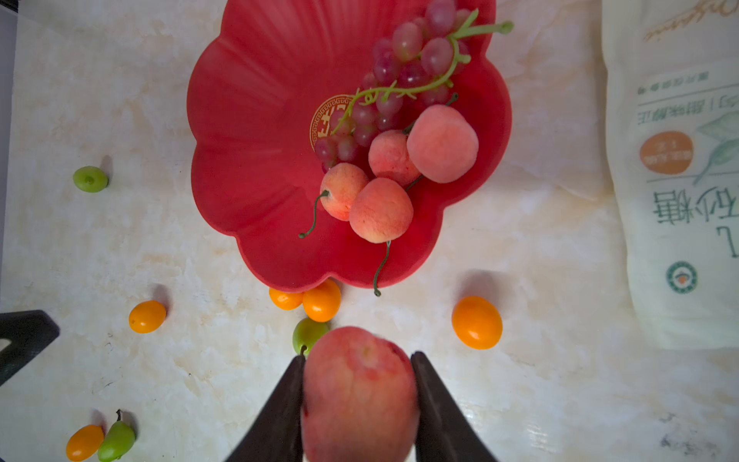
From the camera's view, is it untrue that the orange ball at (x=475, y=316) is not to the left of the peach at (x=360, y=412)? No.
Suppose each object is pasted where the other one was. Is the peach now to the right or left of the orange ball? Right.
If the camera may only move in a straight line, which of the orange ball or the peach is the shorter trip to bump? The peach.
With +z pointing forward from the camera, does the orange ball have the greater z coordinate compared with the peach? Yes.
